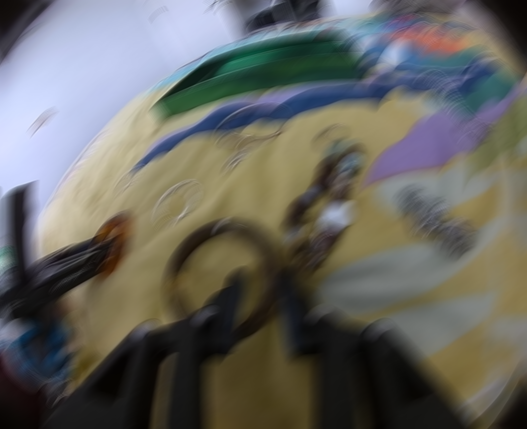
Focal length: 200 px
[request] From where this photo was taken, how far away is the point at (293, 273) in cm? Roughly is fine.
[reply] 10 cm
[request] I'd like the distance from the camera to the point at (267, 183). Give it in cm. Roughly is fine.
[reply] 14 cm
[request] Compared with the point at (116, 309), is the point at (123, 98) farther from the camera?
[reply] yes
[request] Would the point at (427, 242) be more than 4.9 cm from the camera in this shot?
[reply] yes
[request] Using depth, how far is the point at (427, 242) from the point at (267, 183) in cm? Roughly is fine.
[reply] 11 cm
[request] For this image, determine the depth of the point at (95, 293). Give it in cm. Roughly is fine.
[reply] 15 cm
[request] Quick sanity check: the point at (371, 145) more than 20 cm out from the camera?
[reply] no
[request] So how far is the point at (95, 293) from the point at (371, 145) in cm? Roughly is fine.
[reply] 28 cm
